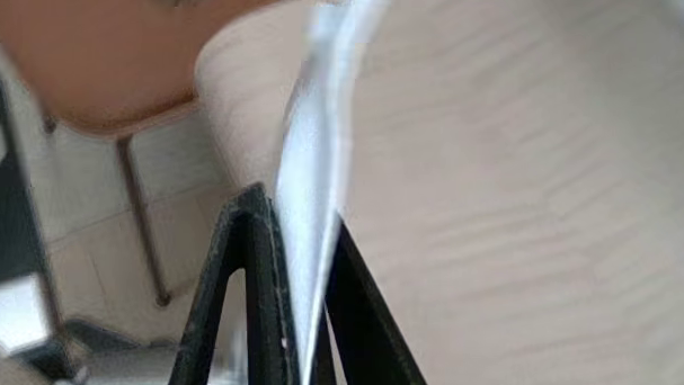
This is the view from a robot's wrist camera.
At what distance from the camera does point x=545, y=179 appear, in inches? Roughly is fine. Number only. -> 16
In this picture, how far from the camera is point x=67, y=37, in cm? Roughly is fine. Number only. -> 83
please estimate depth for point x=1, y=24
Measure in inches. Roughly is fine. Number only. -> 34
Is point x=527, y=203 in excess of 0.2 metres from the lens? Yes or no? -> Yes.
